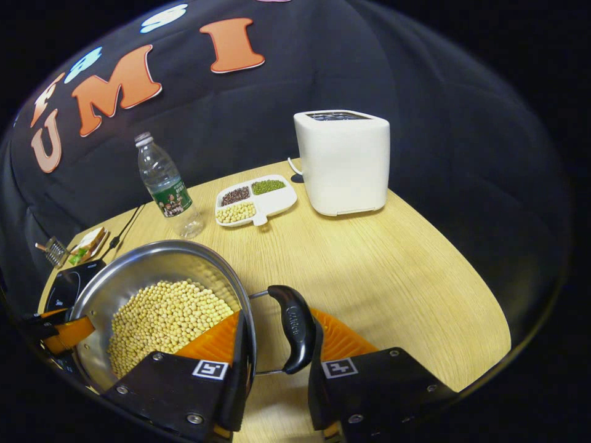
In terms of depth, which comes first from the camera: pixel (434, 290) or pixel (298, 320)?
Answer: pixel (298, 320)
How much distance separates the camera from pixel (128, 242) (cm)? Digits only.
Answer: 33.2
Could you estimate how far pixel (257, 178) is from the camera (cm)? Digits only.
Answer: 42.5
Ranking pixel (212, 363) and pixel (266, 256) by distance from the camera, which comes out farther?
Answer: pixel (266, 256)
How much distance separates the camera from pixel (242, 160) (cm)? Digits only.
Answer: 58.6
